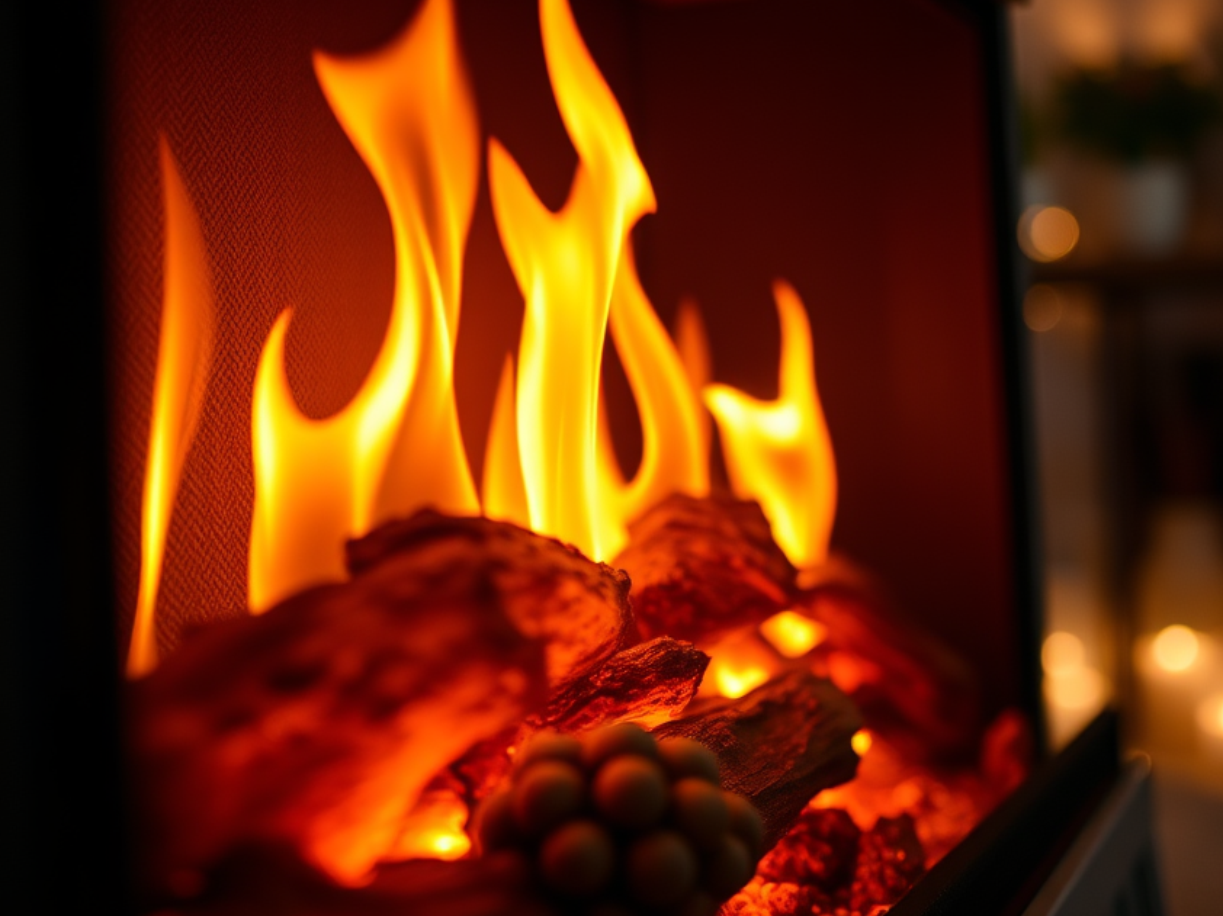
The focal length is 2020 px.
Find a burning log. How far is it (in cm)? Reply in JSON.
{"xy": [360, 691], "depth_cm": 74.3}
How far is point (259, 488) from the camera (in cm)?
83.9
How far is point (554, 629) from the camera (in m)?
0.794
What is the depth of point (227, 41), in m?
0.845
